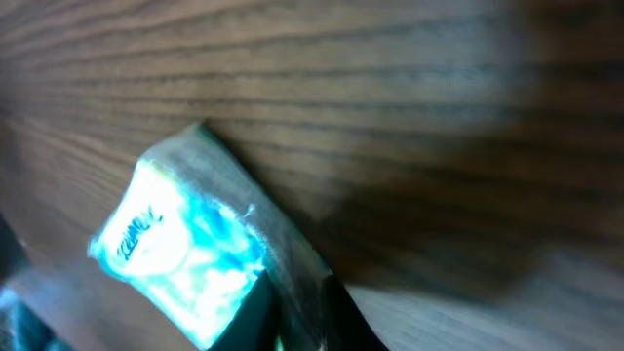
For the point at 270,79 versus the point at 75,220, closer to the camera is the point at 270,79.
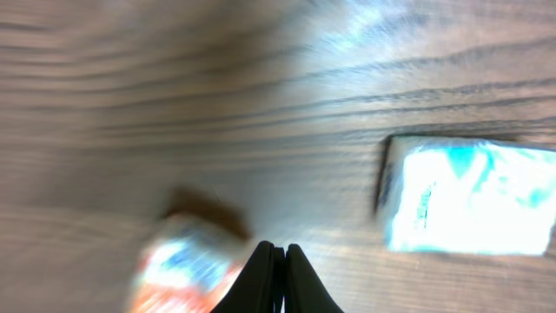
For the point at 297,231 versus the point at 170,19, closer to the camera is the point at 170,19.
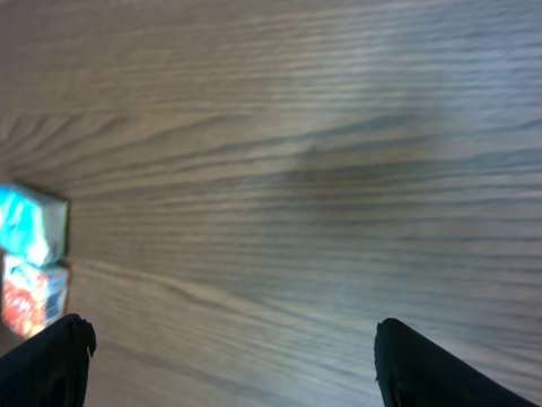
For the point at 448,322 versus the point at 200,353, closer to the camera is the point at 448,322.
